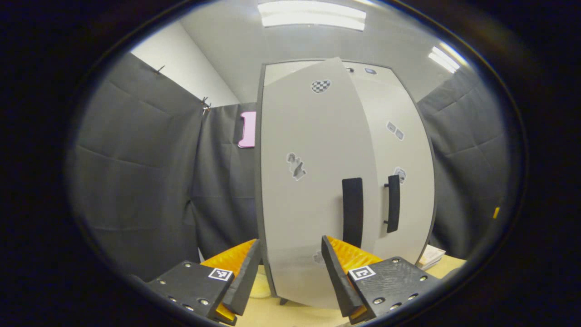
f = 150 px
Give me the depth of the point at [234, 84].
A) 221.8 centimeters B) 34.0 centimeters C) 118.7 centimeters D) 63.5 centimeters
A
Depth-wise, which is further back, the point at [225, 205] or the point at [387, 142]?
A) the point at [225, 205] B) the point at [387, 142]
A
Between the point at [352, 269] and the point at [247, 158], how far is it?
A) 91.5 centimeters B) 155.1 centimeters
A
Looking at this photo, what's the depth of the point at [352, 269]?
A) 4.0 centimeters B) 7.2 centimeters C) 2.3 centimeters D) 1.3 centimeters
B
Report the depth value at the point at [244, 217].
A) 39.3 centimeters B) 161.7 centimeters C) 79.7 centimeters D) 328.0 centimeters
C
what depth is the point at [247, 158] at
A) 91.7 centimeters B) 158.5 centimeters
A
